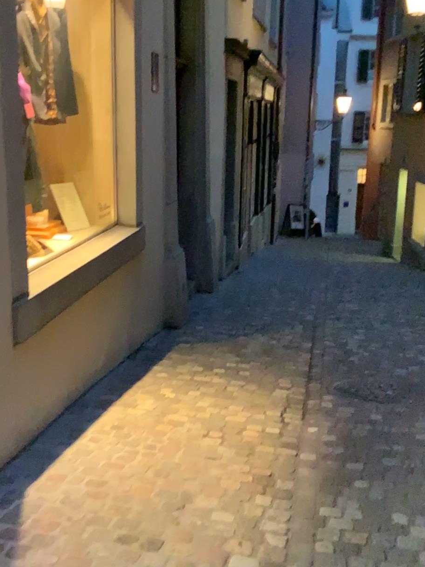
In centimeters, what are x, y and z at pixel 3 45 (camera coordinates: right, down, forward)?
(-82, -93, 296)

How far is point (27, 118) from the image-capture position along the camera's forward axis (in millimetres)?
4521

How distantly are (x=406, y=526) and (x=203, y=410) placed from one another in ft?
5.24

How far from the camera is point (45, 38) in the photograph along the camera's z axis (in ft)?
15.3

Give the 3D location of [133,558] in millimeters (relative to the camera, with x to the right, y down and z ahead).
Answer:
(-272, 941, 2539)

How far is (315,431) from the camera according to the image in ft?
13.1

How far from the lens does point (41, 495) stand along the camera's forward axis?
2.97 meters

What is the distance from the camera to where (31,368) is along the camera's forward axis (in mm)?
3462

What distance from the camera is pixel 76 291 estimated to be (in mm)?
4128

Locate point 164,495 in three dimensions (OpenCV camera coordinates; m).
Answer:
(-0.20, 0.88, 3.07)

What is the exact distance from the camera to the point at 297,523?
2.91 meters

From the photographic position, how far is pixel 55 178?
187 inches

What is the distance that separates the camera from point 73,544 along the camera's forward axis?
8.53 ft
